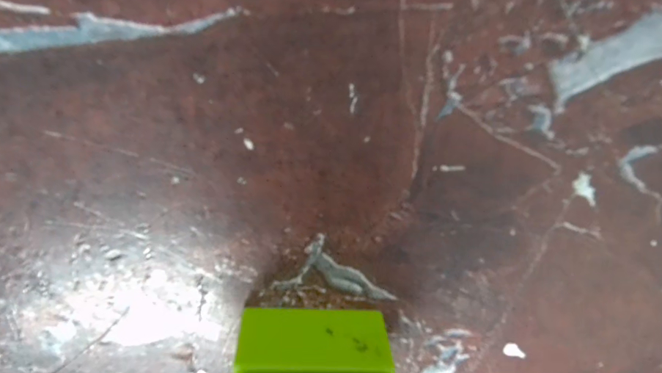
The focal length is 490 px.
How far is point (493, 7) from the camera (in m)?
0.09
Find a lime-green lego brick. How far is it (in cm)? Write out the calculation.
Position in the image: (294, 345)
Edge pixels: (238, 345), (388, 340)
Span in the image = √((388 − 238)² + (345 − 340)²) = 150 px
Physical span ≈ 3.0 cm
Depth = focal length × physical span ÷ span in the image = 490 × 3.0 ÷ 150 = 9.8 cm
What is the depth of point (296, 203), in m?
0.10
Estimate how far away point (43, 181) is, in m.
0.10
